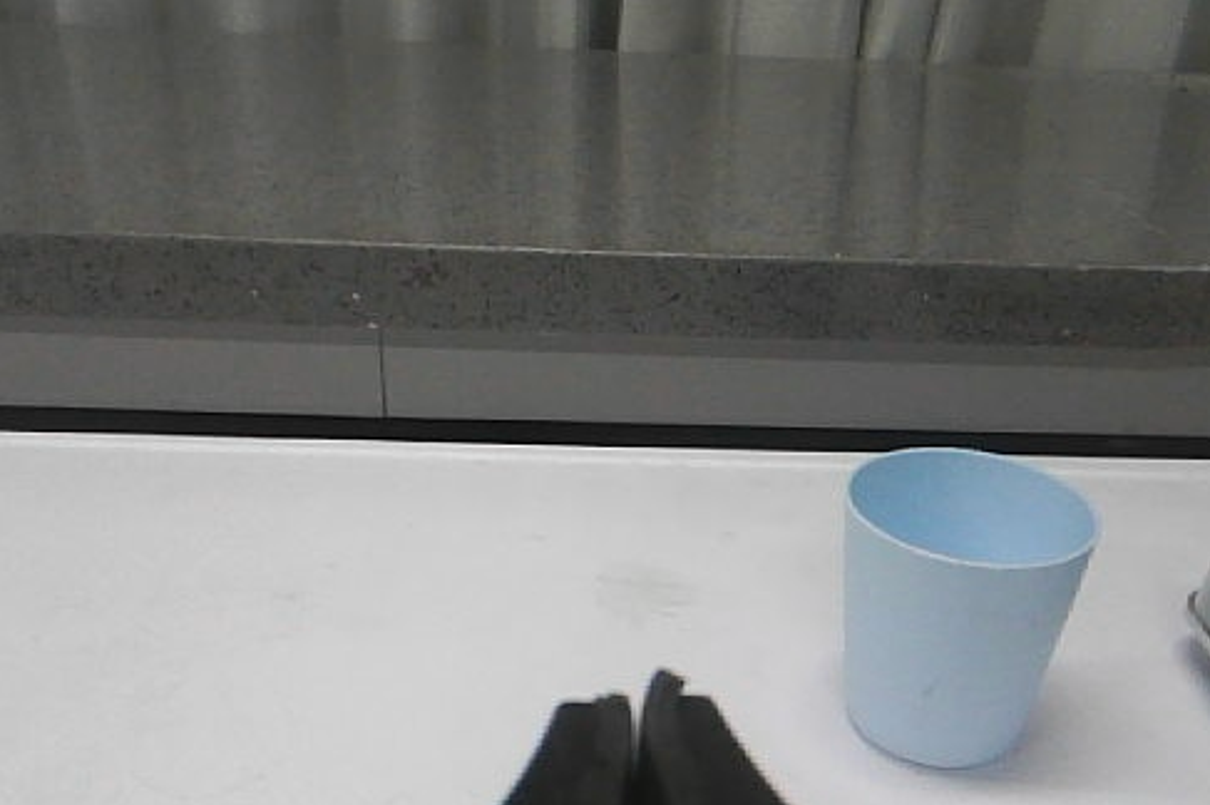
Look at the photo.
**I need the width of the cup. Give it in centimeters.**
6.5 centimetres.

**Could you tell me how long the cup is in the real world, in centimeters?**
10.3 centimetres.

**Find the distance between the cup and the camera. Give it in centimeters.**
34.8 centimetres.

